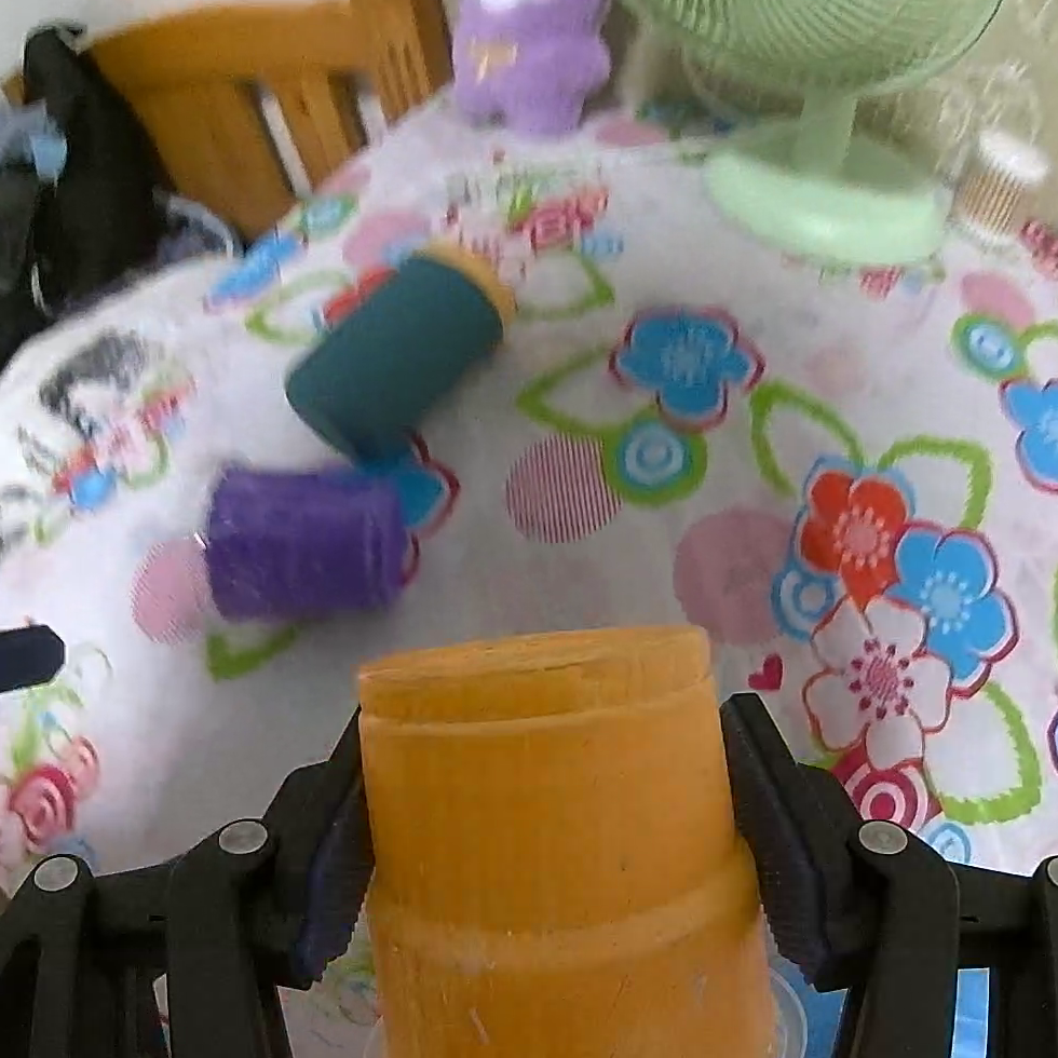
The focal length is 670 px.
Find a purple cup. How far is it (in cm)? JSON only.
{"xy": [293, 543], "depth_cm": 23.5}
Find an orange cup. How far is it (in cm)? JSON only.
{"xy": [563, 904], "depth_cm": 6.9}
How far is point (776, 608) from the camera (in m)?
0.27
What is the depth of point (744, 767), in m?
0.09
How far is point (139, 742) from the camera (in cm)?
26.0
